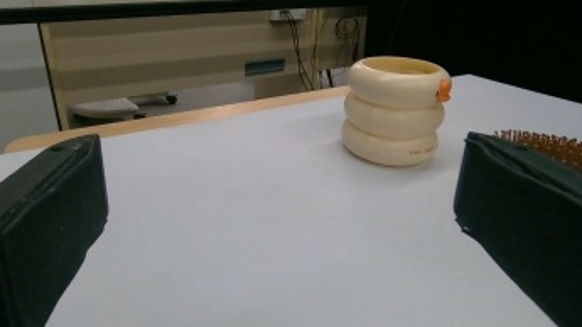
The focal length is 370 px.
> For a two-finger grasp, how wide is the cup seen at (393, 110)? No need to be exact. Reply in plain English.
In reality, the cup seen at (393, 110) is 10 centimetres wide.
> At what distance from the camera does the cup seen at (393, 110) appear? No need to be exact. Reply in plain English.
The depth at the cup seen at (393, 110) is 36 centimetres.
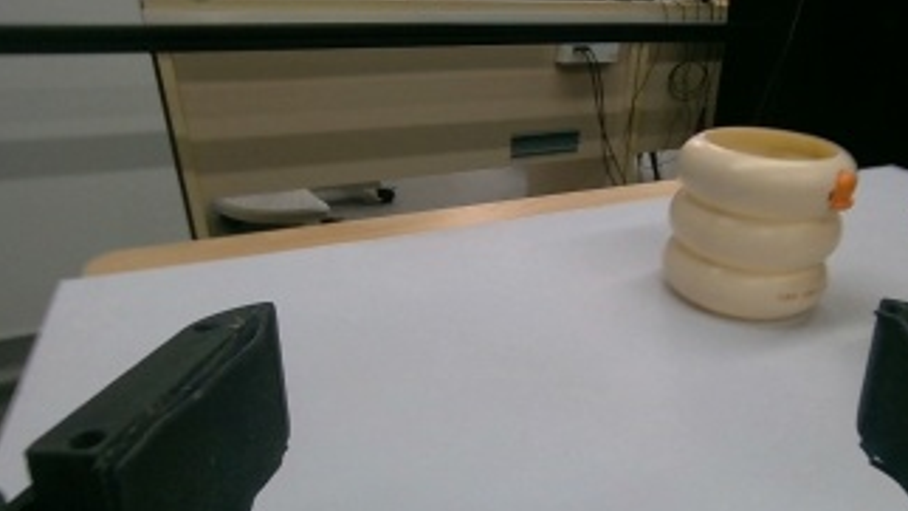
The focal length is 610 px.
> For a two-finger grasp, how wide is the cream ringed holder seen at (757, 227)? No need to be exact. Reply in plain English.
In reality, the cream ringed holder seen at (757, 227) is 10 centimetres wide.
> At what distance from the camera does the cream ringed holder seen at (757, 227) appear? No need to be exact. Reply in plain English.
The depth at the cream ringed holder seen at (757, 227) is 34 centimetres.
